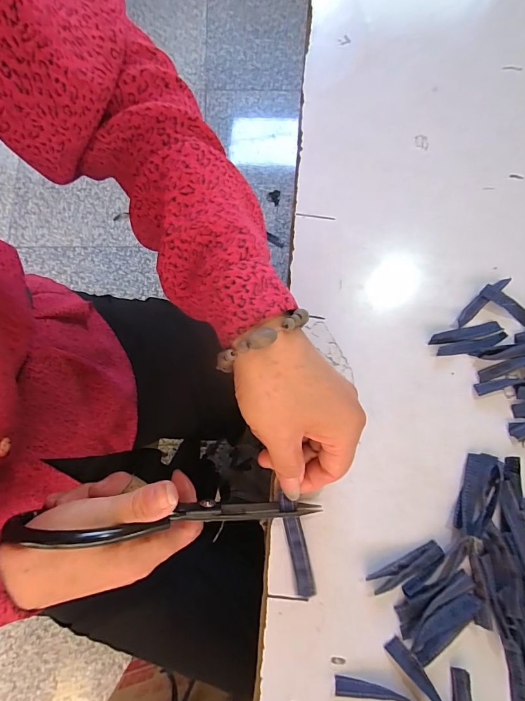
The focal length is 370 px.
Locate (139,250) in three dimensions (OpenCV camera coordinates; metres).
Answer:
(-0.380, -0.305, 1.151)

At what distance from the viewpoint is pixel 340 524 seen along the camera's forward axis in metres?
0.263

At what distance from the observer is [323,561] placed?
25.6cm

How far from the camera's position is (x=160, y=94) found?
0.224 metres

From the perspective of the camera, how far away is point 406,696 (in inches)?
9.27

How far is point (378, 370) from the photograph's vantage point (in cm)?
29.2

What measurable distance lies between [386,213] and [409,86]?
13.9 centimetres

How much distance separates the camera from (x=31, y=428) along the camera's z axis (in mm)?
342

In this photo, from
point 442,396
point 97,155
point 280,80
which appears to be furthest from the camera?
point 280,80

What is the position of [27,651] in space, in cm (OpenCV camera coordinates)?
(-56.9, 72.8, 88.1)

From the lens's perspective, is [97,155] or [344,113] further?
[344,113]

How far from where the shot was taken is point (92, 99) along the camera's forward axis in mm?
206

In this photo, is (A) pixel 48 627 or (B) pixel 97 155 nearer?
(B) pixel 97 155

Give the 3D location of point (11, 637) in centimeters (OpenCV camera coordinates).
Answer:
(-60.7, 69.3, 87.9)

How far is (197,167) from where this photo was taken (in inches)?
8.45

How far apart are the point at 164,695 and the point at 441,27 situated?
1.088 m

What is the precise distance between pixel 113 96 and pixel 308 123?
0.190m

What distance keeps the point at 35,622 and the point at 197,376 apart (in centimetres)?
82.0

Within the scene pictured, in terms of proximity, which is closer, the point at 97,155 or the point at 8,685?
the point at 97,155

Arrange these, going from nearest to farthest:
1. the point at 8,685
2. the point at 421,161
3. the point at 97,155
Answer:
the point at 97,155 → the point at 421,161 → the point at 8,685

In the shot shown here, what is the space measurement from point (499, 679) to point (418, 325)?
0.802 ft

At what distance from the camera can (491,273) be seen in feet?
1.033

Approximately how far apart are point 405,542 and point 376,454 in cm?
6.1
